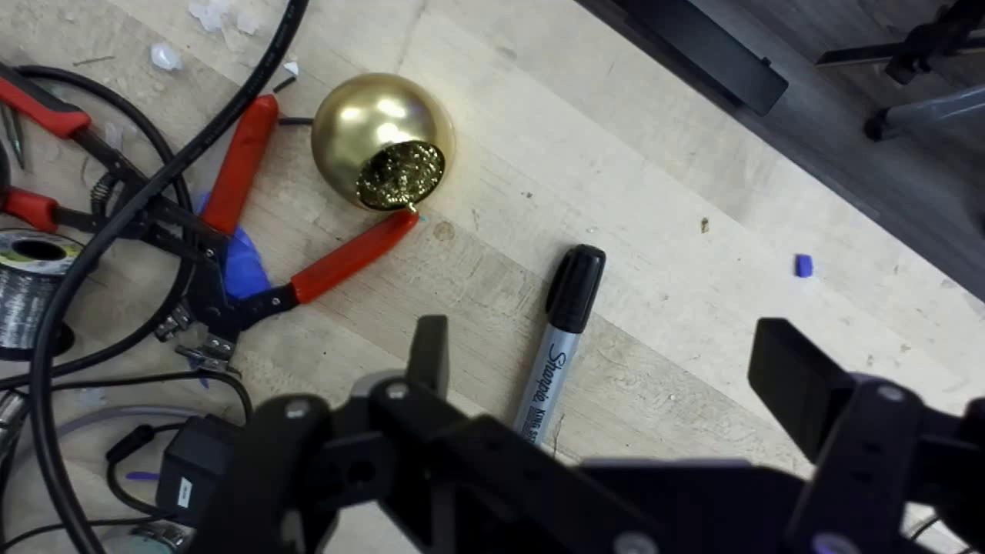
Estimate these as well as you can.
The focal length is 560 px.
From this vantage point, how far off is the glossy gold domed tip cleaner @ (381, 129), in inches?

roughly 9.8 in

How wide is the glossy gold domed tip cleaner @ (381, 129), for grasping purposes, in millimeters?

roughly 66 mm

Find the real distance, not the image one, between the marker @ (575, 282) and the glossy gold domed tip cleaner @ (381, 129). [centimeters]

roughly 13.8 cm

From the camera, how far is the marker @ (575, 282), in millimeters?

roughly 321 mm

